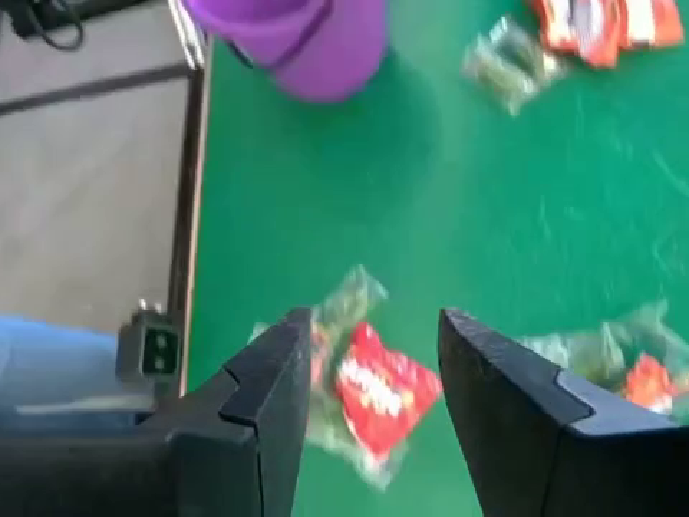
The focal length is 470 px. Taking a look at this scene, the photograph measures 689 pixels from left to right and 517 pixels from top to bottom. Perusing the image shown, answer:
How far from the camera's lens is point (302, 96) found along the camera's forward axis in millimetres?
427

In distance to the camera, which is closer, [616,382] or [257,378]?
[257,378]

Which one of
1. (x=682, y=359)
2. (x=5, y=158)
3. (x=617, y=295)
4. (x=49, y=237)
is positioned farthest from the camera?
(x=5, y=158)

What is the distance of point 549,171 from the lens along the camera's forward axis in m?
0.365

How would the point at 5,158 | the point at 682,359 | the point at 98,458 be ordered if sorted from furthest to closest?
the point at 5,158 → the point at 682,359 → the point at 98,458

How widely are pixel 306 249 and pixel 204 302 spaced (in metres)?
0.105

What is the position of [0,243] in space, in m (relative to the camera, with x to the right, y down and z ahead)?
(-1.266, -0.056, 1.698)

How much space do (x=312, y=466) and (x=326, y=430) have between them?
31 millimetres

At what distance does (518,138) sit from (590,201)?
76mm

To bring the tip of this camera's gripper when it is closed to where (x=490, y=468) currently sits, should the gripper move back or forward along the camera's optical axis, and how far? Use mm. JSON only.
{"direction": "back", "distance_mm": 29}

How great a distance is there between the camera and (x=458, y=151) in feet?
1.282

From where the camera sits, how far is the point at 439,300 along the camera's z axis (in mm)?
360

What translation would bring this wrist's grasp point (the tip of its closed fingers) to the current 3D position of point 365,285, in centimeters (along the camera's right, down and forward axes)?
(0.6, 0.3, 26.9)

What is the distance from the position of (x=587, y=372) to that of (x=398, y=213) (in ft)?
0.599

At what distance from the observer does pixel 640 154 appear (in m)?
0.349

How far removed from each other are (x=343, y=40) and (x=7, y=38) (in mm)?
2442

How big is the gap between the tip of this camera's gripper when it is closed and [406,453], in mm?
258

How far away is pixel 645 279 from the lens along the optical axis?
0.324 metres

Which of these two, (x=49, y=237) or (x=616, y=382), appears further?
(x=49, y=237)

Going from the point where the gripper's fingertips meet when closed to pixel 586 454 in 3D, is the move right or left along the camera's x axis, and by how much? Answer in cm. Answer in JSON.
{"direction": "right", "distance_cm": 1.8}

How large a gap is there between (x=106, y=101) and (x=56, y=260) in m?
0.636

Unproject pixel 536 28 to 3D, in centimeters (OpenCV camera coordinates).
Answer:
(16.6, -20.0, 40.0)

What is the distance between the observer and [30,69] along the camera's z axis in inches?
77.23

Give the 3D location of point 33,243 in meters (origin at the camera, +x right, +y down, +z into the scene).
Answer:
(-1.110, -0.054, 1.649)

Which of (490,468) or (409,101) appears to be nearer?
(490,468)

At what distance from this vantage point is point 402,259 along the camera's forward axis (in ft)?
1.238

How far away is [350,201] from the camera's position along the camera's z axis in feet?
1.329
